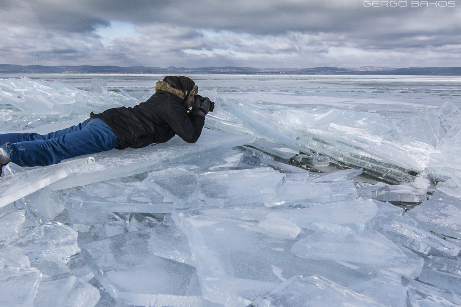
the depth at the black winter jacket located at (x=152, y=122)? It's about 89.3 inches away.
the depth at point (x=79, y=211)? It's about 64.6 inches away.
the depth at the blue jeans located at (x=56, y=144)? It's about 78.8 inches away.
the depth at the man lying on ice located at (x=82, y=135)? It's about 81.8 inches away.
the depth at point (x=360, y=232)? It's about 57.5 inches away.
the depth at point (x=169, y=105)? It's about 88.4 inches away.
